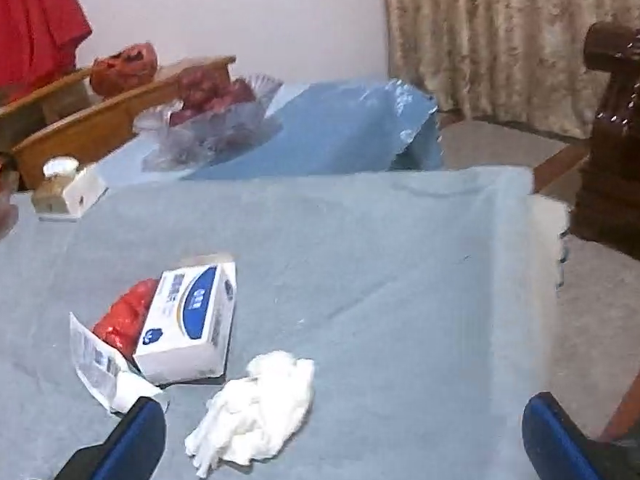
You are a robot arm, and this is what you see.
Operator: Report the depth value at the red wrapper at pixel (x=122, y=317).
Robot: approximately 305 mm
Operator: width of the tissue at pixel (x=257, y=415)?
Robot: approximately 47 mm
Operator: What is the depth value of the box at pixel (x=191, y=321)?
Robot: approximately 292 mm
